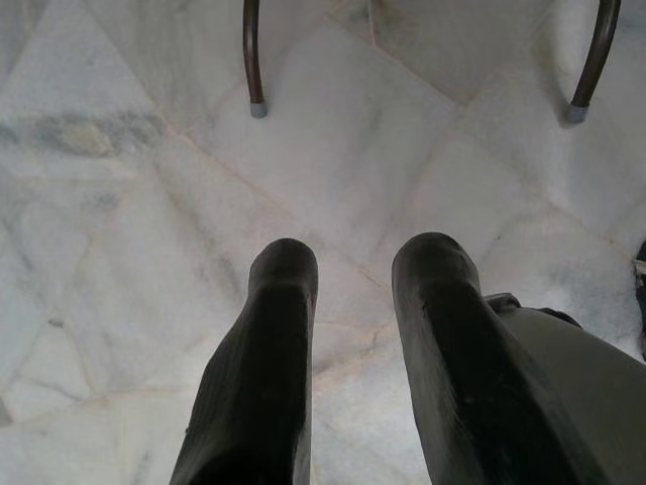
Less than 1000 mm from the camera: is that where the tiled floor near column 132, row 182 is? yes
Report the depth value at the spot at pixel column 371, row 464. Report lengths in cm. 56.2 cm
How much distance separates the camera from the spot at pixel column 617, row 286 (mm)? 494 mm
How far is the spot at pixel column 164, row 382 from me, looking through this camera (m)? 0.608 m
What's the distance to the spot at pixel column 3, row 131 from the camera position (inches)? 24.0 in
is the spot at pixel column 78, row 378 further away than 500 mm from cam yes
